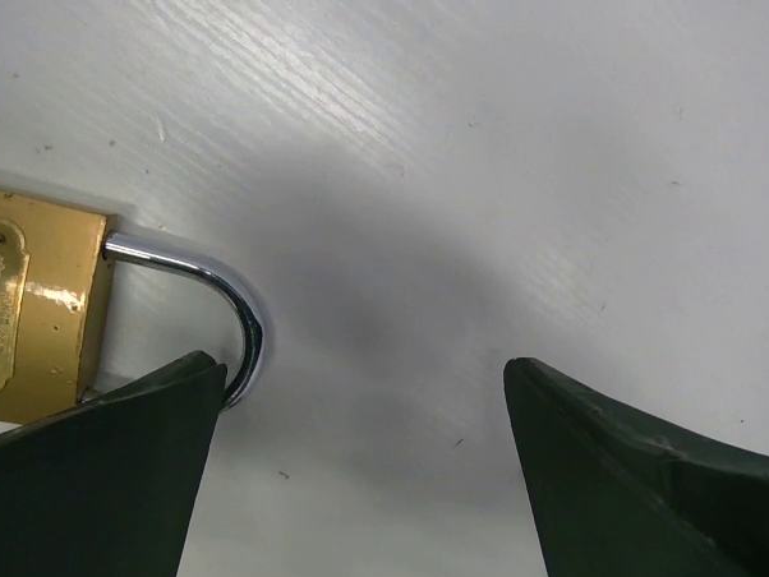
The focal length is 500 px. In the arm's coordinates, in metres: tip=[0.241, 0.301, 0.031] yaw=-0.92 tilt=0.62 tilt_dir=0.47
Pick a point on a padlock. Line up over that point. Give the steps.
Padlock: at (38, 255)
Going straight down, the gripper lands at: (355, 346)
Gap right in the picture ≈ -0.086 m
Gap up in the picture ≈ 0.034 m
Picture right, in the arm's axes = (cos(yaw), sin(yaw)) = (cos(-0.92), sin(-0.92)) = (0.606, -0.796)
Picture up, in the arm's axes = (-sin(yaw), cos(yaw)) = (0.796, 0.606)
Move = gap right · picture right + gap up · picture up = -0.086 · (0.606, -0.796) + 0.034 · (0.796, 0.606) = (-0.025, 0.089) m
Goal = tip + move = (0.241, 0.301) + (-0.025, 0.089) = (0.216, 0.390) m
Length of the move = √((-0.025)² + 0.089²) = 0.092 m
Lined up already (within 0.02 m)? 0.092 ≥ 0.02, so no
